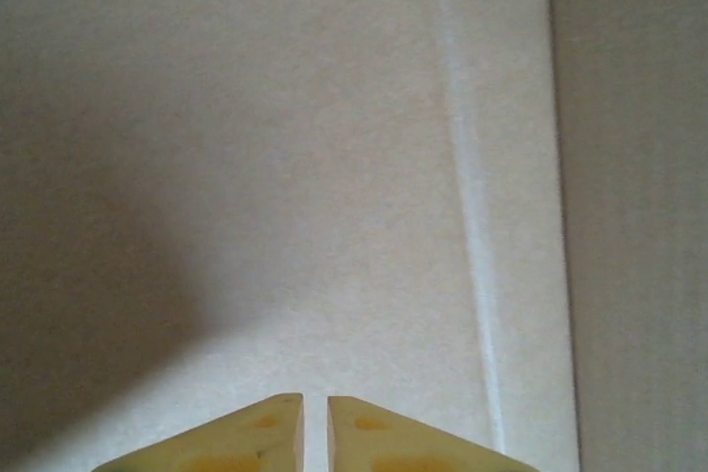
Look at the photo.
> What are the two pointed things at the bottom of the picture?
They are the two yellowish fingers of your own gripper.
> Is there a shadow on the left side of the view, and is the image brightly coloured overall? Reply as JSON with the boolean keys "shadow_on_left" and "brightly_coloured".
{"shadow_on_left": true, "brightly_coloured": false}
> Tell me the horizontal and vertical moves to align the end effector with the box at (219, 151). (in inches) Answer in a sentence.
That's 0.8 in to the left and 1.5 in up.
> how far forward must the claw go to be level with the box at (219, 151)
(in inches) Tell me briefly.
About 1.4 in, forward only.
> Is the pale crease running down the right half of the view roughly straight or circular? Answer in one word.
Straight
